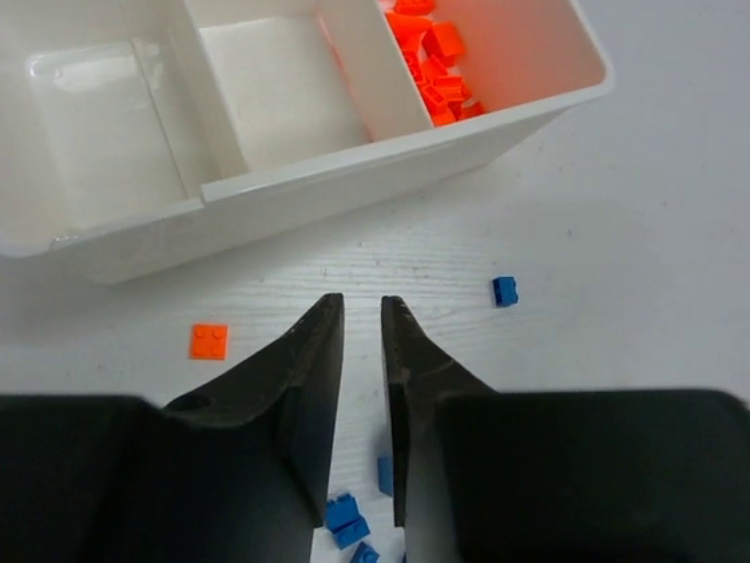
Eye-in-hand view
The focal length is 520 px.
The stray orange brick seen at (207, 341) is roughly 1.7 cm across.
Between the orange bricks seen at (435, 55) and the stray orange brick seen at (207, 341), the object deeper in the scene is the orange bricks.
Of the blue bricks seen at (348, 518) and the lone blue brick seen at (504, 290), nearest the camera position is the blue bricks.
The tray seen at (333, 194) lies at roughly 23.3 cm from the camera.
